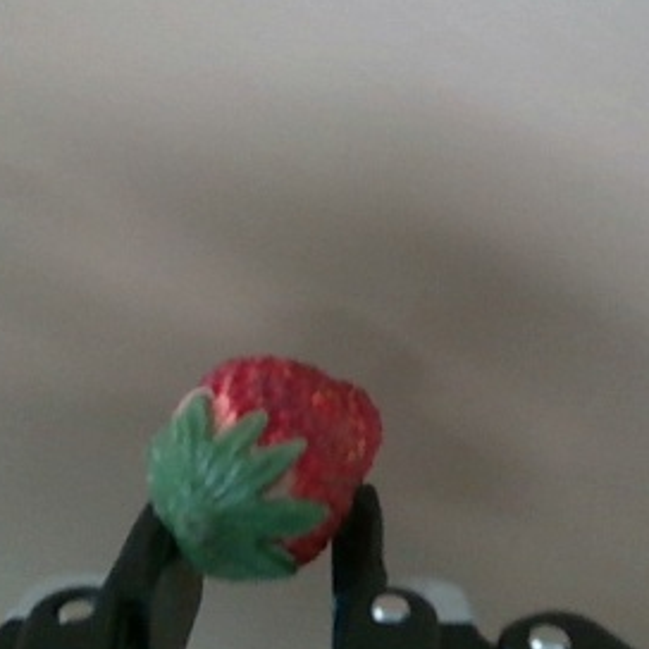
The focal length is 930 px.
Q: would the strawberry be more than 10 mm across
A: yes
